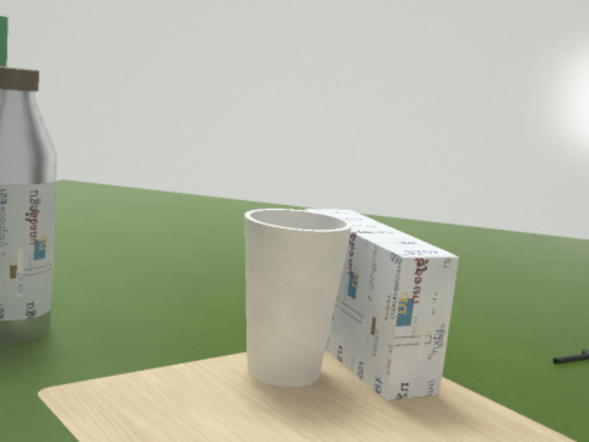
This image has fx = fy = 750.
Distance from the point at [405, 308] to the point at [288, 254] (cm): 8
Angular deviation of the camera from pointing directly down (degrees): 79
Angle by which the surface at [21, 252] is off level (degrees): 90
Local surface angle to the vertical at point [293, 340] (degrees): 6
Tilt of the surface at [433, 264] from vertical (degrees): 1
